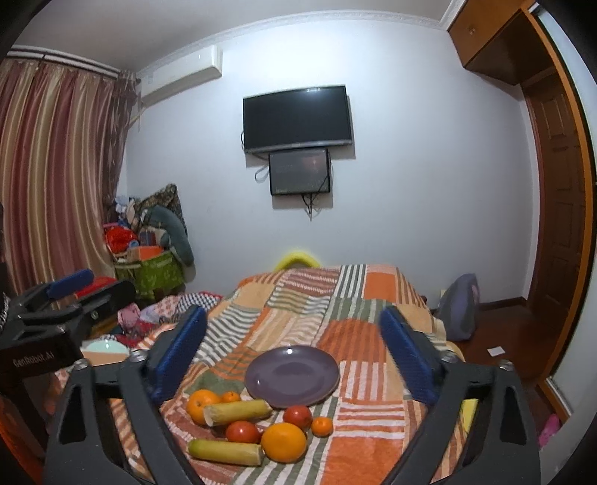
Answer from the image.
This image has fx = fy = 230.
Of the spot at pixel (x=107, y=173) and the spot at pixel (x=214, y=317), the one nearer the lens is the spot at pixel (x=214, y=317).
The camera is separated from the spot at pixel (x=415, y=255) by 1.46 m.
In this image, the depth of the spot at pixel (x=219, y=98) is roughly 1.47 m.
The spot at pixel (x=450, y=185) is at a depth of 1.32 m.
Taking depth into account, the spot at pixel (x=219, y=98) and the spot at pixel (x=214, y=317) are 1.63 m apart.
Taking depth into account, the spot at pixel (x=107, y=173) and the spot at pixel (x=383, y=401) are 2.33 m apart.
The spot at pixel (x=220, y=398) lies at roughly 0.32 m from the camera.
Going straight from the spot at pixel (x=450, y=185) to the spot at pixel (x=220, y=398) covers 1.70 m.
